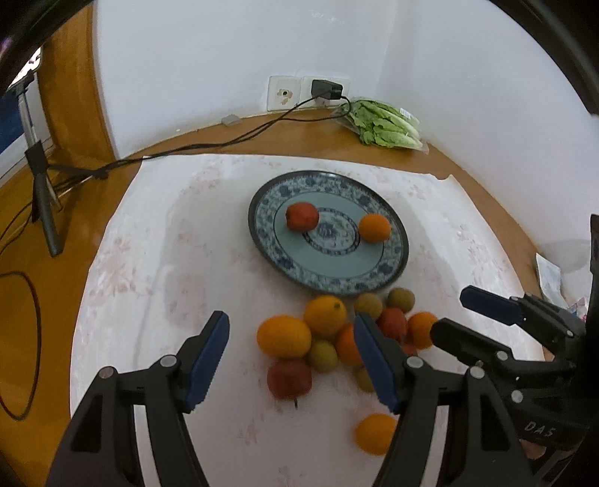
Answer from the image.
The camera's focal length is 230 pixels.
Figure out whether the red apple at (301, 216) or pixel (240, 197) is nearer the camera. the red apple at (301, 216)
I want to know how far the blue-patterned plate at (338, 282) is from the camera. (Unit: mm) 202 millimeters
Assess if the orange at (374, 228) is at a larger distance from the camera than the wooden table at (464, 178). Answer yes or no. no
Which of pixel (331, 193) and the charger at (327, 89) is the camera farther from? the charger at (327, 89)
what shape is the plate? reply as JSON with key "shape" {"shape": "round"}
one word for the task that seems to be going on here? sorting
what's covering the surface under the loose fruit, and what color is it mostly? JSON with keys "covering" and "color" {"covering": "cloth", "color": "white"}
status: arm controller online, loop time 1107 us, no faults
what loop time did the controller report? 1107 us
